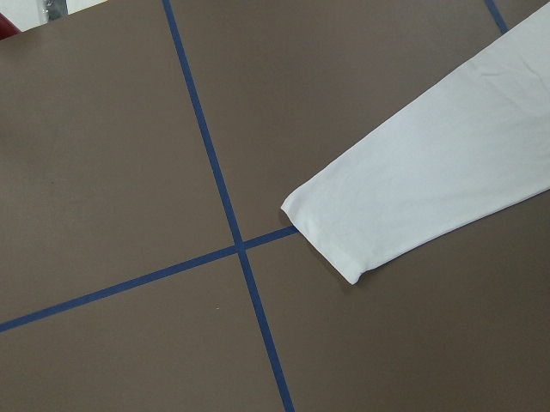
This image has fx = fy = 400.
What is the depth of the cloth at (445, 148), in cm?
47.6
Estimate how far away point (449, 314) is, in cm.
44.4
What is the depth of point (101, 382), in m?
0.464
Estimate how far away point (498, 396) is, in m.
0.423
